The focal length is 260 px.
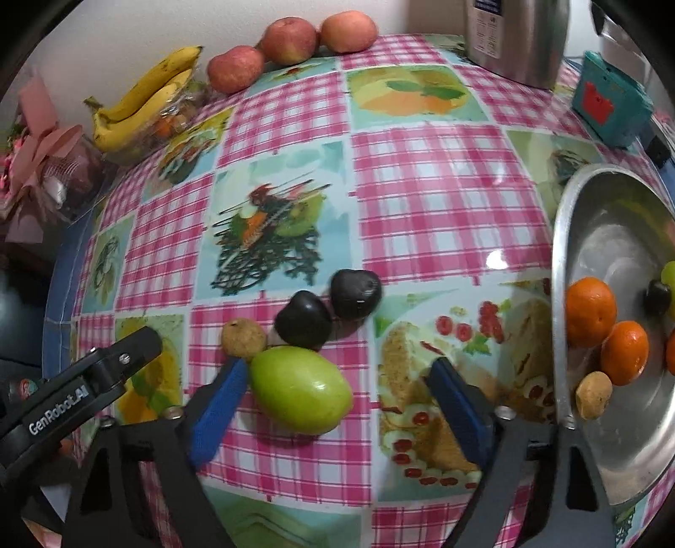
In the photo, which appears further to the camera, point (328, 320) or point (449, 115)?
point (449, 115)

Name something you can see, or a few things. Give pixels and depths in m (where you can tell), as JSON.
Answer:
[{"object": "steel kettle", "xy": [519, 38]}, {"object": "steel bowl", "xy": [560, 269]}, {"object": "teal box", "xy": [607, 101]}, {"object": "small brown fruit", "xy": [243, 337], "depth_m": 0.125}, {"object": "green mango", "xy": [301, 390], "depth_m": 0.098}]

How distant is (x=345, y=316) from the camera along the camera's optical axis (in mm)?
121

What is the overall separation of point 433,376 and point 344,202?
0.362 ft

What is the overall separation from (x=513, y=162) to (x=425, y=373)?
153mm

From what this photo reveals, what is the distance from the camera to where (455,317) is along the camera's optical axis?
0.394 ft

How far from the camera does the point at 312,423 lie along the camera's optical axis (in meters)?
0.10

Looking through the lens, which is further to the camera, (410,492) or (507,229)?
(507,229)

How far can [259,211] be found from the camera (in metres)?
0.17

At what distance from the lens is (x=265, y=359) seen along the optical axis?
10.7 centimetres

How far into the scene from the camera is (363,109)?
6.85 inches

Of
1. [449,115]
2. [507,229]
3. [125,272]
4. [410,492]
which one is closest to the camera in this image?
[410,492]

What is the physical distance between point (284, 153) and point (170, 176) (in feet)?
0.47

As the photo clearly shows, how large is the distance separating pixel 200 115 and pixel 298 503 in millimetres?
418

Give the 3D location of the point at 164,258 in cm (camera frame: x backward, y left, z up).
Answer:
(-18.4, 14.6, 2.7)

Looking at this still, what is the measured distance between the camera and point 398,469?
4.12 inches

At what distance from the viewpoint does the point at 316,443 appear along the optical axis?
11.9 cm

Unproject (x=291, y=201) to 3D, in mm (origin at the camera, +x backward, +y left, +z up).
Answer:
(-164, 30, 59)
